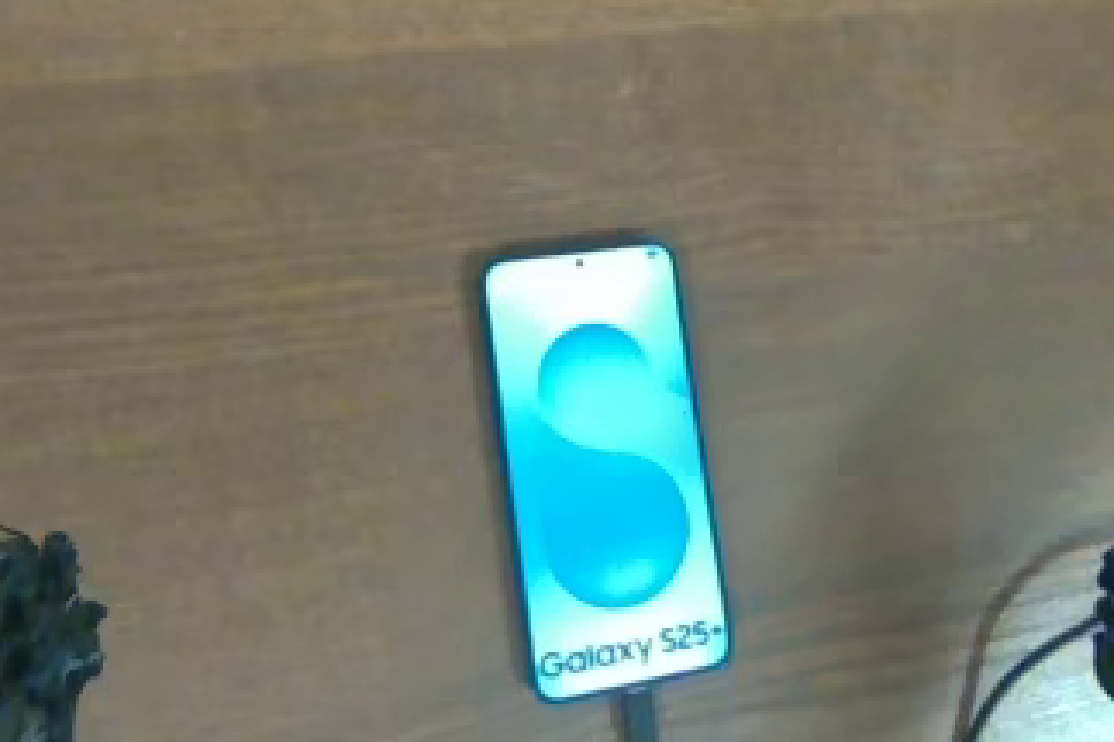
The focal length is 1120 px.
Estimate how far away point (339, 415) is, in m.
0.397
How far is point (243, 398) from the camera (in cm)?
39.0
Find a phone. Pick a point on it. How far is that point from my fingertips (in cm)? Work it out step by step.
Where the fingertips would meet: pixel (608, 612), depth: about 9.5 cm
Phone: pixel (612, 519), depth: about 40.8 cm
Forward = object depth - fingertip depth = 40.8 - 9.5 = 31.3 cm
Right of the fingertips: about -0.2 cm
Down from the fingertips: about 7.7 cm
Total distance = sqrt(forward^2 + right^2 + down^2) = sqrt(31.3^2 + (-0.2)^2 + 7.7^2) = 32.2 cm
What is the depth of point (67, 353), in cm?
37.7
